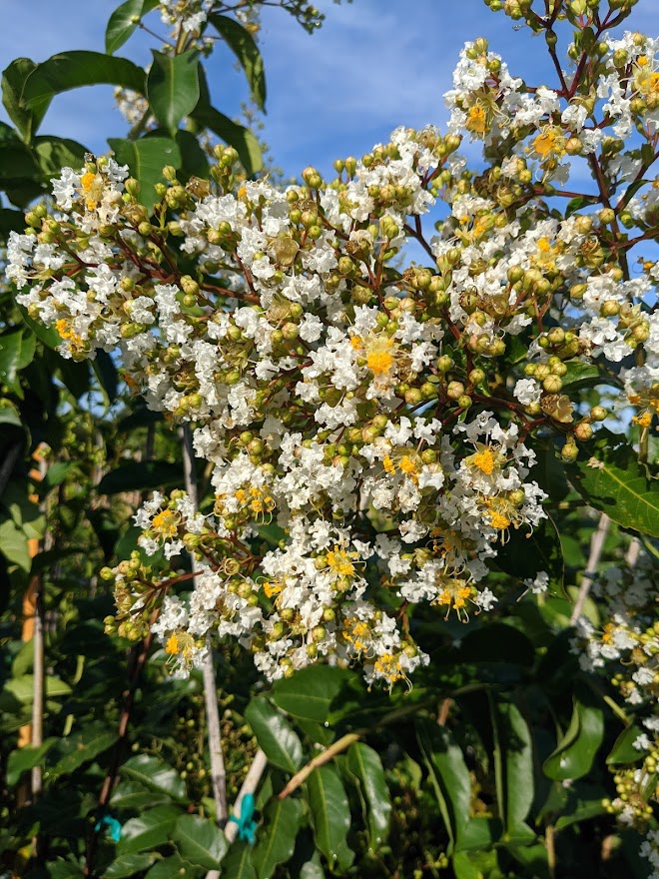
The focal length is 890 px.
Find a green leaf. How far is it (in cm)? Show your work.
Location: (514, 764)
Endpoints: (509, 702), (519, 828)
Size in pixels = sqrt((519 - 509)^2 + (828 - 702)^2) = 126 px
True size ≈ 8.5 cm
Depth = focal length * true size / size in pixels = 890 * 8.5 / 126 = 60.0 cm
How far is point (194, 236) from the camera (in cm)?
52.7
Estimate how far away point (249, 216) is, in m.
0.50
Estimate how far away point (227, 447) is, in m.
0.52
